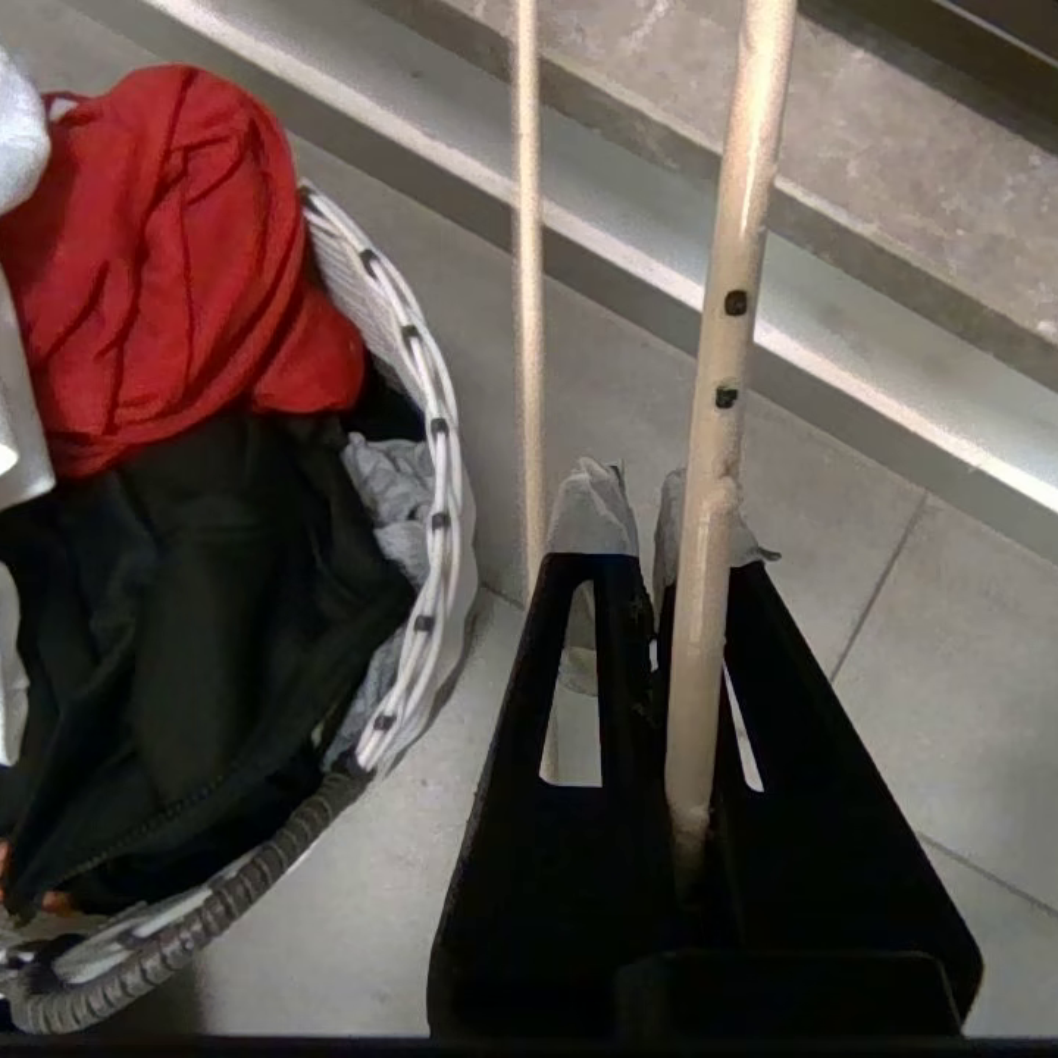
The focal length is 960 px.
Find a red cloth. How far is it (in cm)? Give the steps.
Location: (182, 321)
Endpoints: (123, 79), (210, 415)
Apparent size = √((210 - 123)² + (415 - 79)²) = 347 px
Real size ≈ 12.4 cm
Distance = focal length × real size / apparent size = 960 × 12.4 / 347 = 34.3 cm
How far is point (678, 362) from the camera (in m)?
0.755
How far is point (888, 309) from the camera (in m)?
0.541
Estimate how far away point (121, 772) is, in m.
0.349
